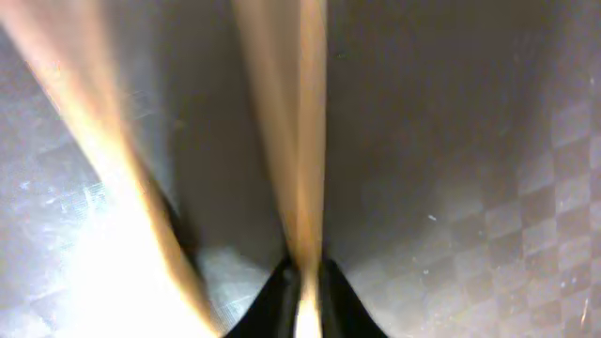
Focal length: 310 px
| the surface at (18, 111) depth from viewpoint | 6.9 cm. |
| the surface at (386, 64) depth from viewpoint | 7.7 cm. |
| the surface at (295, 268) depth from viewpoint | 9.2 cm. |
